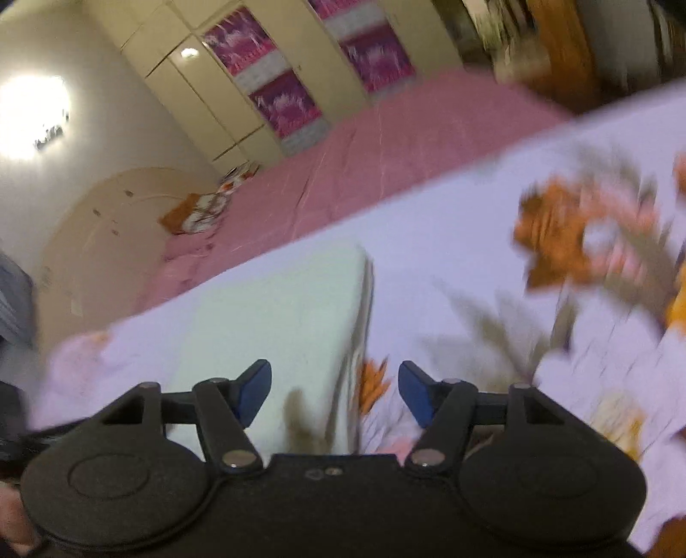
<question>What distance separates the spot at <308, 183> from the camera? Answer in a sentence.</question>
<answer>The z-distance from the camera to the spot at <308, 183> is 1.27 m.</answer>
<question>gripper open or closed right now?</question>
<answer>Open</answer>
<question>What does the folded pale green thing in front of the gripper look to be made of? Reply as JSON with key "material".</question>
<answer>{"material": "fabric"}</answer>
<question>Is the spot at <148, 224> nearer the camera than the wardrobe @ <275, 73> is? Answer yes or no.</question>
<answer>yes</answer>
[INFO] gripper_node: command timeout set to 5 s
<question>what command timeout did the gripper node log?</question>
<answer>5 s</answer>
<question>What margin of depth does the spot at <184, 171> have over the spot at <121, 314>? Answer in a sentence.</question>
<answer>The distance from the camera to the spot at <184, 171> minus the distance to the spot at <121, 314> comes out to 0.69 m.</answer>
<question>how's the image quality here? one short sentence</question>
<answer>The image is soft and blurry, with a bright glare from the light on the wall at the upper left.</answer>
